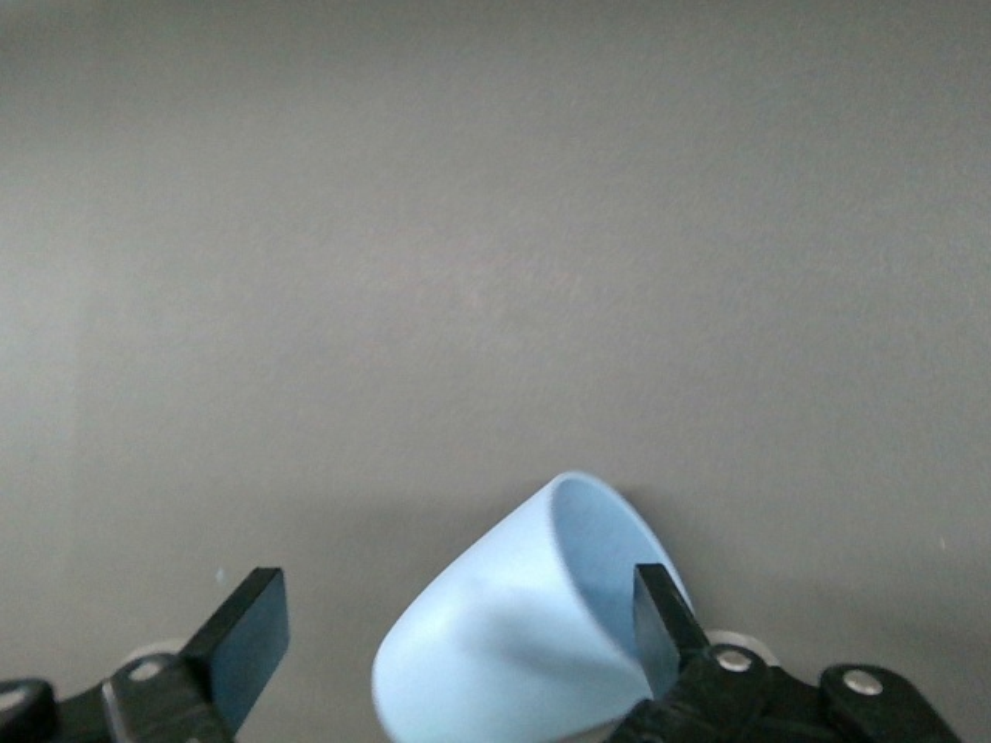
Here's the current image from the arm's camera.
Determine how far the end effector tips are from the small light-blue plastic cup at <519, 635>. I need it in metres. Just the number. 0.021
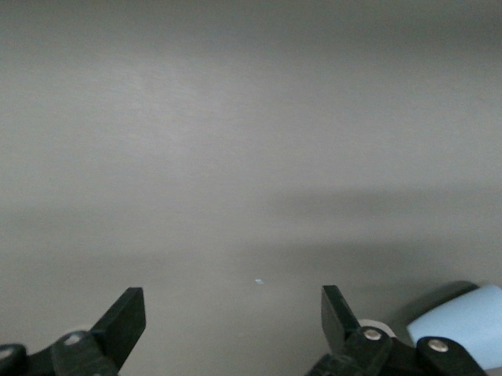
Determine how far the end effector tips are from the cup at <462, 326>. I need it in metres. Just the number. 0.297
